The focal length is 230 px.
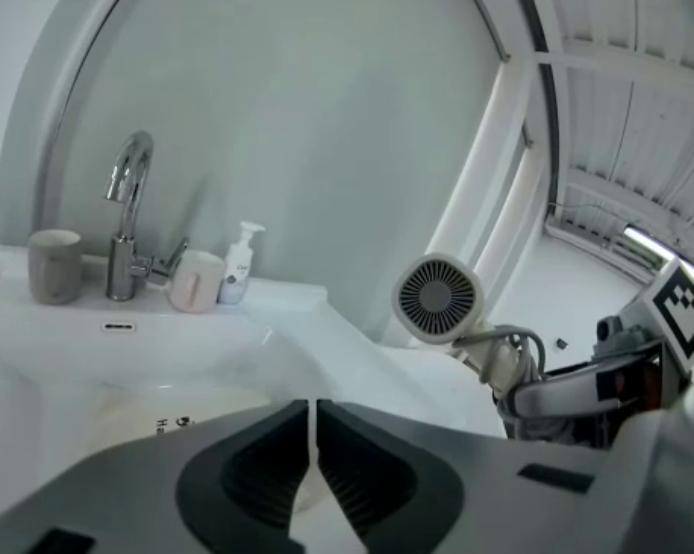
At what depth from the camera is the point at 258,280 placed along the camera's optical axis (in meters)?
0.524

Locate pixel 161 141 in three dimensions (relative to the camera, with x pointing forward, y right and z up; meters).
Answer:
(0.356, -0.383, 0.302)

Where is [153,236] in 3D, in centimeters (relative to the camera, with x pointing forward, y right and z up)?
(41.5, -44.0, 10.1)

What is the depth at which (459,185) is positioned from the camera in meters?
1.339

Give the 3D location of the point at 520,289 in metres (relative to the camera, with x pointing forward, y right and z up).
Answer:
(3.301, 2.777, -0.171)

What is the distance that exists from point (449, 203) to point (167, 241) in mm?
1423

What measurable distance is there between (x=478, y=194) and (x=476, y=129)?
411 millimetres

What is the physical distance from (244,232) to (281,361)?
258mm

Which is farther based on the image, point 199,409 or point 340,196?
point 340,196

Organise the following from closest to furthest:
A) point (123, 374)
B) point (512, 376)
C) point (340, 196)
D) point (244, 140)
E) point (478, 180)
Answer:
point (512, 376)
point (123, 374)
point (244, 140)
point (340, 196)
point (478, 180)

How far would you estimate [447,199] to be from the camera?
1.307 meters

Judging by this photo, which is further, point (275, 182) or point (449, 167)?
point (449, 167)

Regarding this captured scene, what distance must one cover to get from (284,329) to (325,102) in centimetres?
63.0

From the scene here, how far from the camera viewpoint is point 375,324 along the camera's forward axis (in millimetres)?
1334

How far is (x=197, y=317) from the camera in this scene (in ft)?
1.111

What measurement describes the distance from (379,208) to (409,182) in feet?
0.706

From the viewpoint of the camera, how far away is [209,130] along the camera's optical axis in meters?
0.417

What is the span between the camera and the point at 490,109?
1237mm

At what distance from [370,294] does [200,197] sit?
2.851 feet

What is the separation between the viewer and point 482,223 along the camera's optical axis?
1.383 metres

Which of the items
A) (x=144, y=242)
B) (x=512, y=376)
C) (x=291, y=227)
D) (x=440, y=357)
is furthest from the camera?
(x=440, y=357)

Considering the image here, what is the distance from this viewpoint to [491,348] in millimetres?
181
